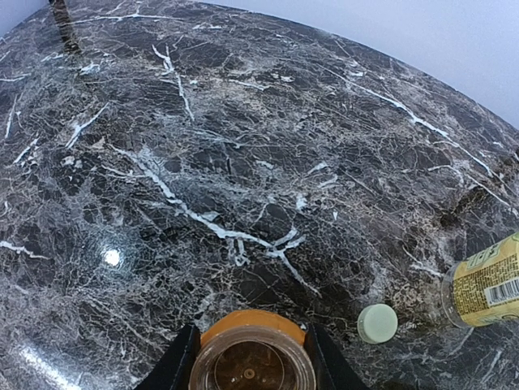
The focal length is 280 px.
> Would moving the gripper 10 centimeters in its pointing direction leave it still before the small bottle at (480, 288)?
no
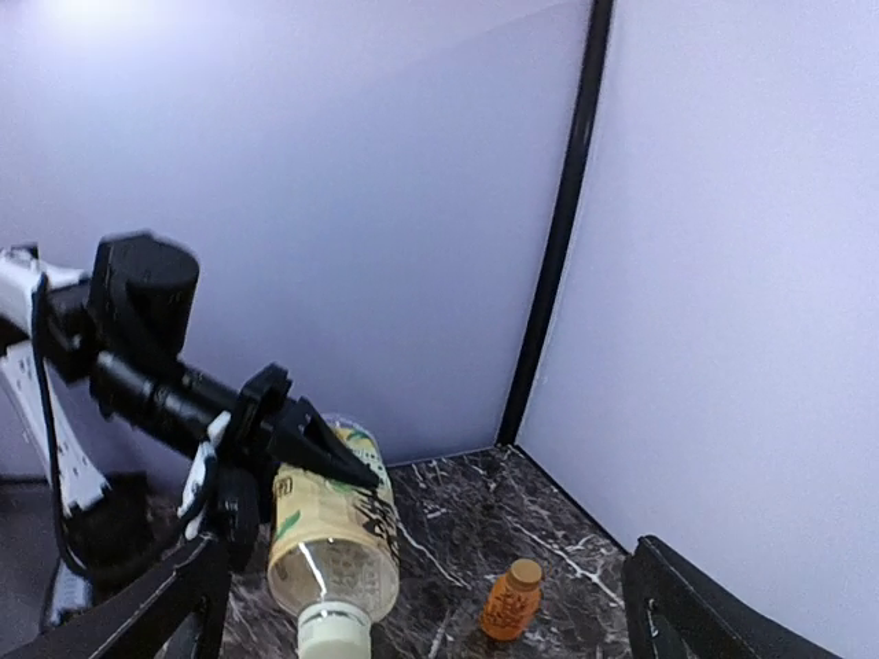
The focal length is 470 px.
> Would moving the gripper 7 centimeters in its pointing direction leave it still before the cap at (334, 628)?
no
